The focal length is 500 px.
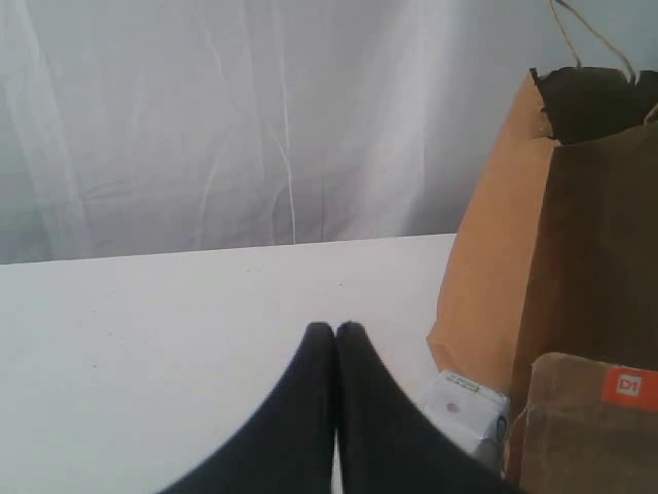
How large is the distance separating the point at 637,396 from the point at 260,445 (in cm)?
19.2

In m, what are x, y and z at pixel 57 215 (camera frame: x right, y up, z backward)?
(-0.404, 0.012, -0.763)

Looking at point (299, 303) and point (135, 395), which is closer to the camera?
point (135, 395)

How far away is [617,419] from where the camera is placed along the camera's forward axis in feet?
0.67

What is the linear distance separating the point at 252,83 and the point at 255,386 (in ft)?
1.45

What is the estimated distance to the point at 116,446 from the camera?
15.54 inches

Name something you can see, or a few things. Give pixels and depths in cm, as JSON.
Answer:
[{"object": "bare white tabletop", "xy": [153, 341], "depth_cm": 52.1}]

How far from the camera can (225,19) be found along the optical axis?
2.262 feet

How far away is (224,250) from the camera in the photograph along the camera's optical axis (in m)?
0.72

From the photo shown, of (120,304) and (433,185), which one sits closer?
(120,304)

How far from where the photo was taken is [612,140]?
0.24m

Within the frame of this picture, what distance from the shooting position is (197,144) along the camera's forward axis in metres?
0.75

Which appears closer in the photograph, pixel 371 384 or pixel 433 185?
pixel 371 384

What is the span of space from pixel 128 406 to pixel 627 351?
1.251 feet

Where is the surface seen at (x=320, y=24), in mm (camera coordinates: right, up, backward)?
(-11, 278, -709)

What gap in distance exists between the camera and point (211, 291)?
613 millimetres

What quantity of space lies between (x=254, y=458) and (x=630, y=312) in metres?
0.29

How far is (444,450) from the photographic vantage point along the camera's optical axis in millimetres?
69
